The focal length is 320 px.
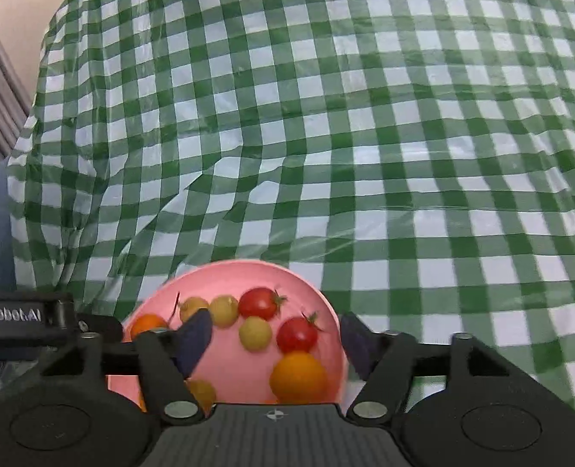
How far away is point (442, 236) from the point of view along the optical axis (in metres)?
0.283

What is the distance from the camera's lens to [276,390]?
19.6 centimetres

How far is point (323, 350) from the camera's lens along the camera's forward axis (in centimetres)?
22.3

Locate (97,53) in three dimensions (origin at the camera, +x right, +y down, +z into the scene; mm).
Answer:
(-311, -301, 400)

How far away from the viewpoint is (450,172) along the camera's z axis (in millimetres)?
334

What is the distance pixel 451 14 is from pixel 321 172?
0.320 metres

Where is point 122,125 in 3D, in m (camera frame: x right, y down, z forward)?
(-0.255, -0.170, 0.430)

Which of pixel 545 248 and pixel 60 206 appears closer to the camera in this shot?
pixel 545 248

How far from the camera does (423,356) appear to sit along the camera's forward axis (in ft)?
0.260

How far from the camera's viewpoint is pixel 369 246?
0.299 metres

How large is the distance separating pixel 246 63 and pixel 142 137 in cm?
18.9

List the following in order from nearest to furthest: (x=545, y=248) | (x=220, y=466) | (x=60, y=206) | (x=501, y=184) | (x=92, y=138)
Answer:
(x=220, y=466) → (x=545, y=248) → (x=501, y=184) → (x=60, y=206) → (x=92, y=138)

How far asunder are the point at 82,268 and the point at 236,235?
0.209m

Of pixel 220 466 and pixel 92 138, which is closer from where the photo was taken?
pixel 220 466

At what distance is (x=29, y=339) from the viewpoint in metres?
0.086

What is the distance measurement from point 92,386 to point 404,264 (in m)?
0.266

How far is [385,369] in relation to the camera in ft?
0.237

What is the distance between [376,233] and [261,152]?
0.205 metres

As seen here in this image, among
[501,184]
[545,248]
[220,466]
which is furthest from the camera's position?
[501,184]

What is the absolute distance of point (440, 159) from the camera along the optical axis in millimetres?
347

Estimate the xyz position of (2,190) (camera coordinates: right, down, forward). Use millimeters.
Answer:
(-366, -59, 289)

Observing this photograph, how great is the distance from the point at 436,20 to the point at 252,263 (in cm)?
42.2

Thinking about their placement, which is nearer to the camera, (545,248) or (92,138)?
(545,248)
